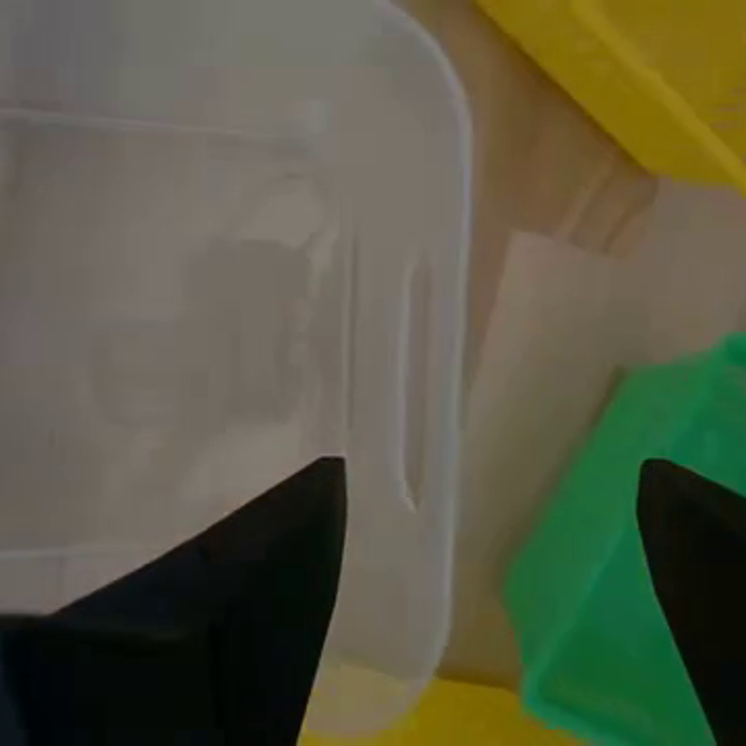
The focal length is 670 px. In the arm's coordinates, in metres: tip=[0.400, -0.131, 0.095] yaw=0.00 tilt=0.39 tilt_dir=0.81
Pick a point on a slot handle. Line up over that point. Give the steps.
Slot handle: at (413, 394)
Spot straight below the gripper: (388, 420)
Error right in the picture ≈ 0.008 m
Error up in the picture ≈ 0.008 m
Picture right, in the arm's axes = (cos(yaw), sin(yaw)) = (cos(0.00), sin(0.00)) = (1.000, 0.000)
Picture up, in the arm's axes = (-sin(yaw), cos(yaw)) = (0.000, 1.000)
Move = error right × picture right + error up × picture up = 0.008 × (1.000, 0.000) + 0.008 × (0.000, 1.000) = (0.008, 0.008) m
New position = tip + move = (0.400, -0.131) + (0.008, 0.008) = (0.408, -0.123) m
Length of the move = √(0.008² + 0.008²) = 0.011 m
Lined up to begin with (within 0.02 m)? 0.011 < 0.02, so yes
